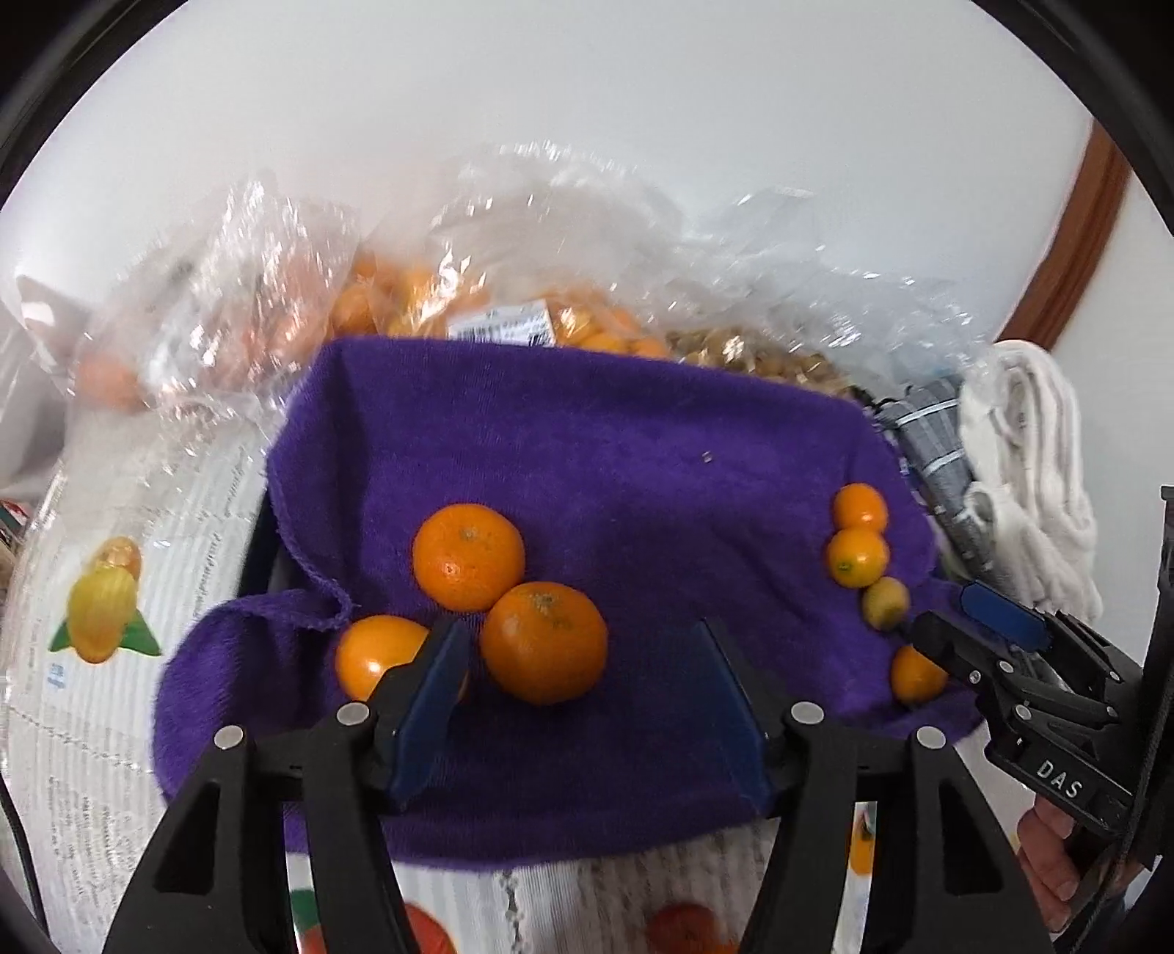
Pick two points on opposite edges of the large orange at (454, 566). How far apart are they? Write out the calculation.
Physical size ≈ 3.8 cm
Edge pixels: (425, 592), (508, 520)
Apparent size = √((508 − 425)² + (592 − 520)²) = 110 px
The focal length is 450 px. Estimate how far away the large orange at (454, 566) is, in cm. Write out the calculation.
Distance from the camera = focal length × physical size ÷ apparent size = 450 × 3.8 ÷ 110 = 15.5 cm
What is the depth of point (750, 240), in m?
0.241
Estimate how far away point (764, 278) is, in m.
0.254
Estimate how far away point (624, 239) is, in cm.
24.0
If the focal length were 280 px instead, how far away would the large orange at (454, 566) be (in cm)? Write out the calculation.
Distance from the camera = focal length × physical size ÷ apparent size = 280 × 3.8 ÷ 110 = 9.7 cm
